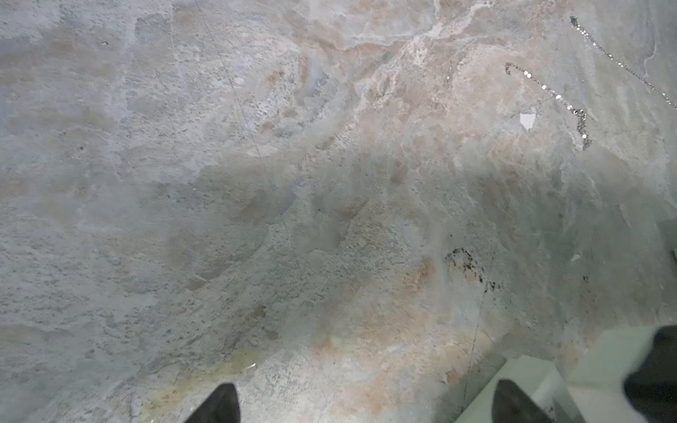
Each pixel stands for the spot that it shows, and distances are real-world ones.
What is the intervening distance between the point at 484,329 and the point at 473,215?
0.237 ft

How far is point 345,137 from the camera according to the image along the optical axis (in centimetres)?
21.3

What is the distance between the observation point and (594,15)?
0.324m

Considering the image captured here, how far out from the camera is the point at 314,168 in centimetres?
20.2

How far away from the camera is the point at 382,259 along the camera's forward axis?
0.200m

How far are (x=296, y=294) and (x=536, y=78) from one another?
270 millimetres

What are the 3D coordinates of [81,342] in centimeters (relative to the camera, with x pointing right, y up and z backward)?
(-11.4, -5.5, -15.6)

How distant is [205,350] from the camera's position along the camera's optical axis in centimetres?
16.6

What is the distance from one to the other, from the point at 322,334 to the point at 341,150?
0.105m

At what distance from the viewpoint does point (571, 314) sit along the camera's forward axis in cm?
22.7

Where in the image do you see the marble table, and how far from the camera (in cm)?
(159, 163), 18.2 cm

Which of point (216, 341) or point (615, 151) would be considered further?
point (615, 151)

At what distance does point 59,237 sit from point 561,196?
326 mm

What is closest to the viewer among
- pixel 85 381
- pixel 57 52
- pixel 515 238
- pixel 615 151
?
pixel 85 381

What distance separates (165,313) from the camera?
16.6cm

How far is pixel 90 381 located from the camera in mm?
153

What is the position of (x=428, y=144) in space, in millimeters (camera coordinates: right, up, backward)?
(65, 45, -229)

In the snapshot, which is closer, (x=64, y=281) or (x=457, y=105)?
(x=64, y=281)

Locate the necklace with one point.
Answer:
[640,80]
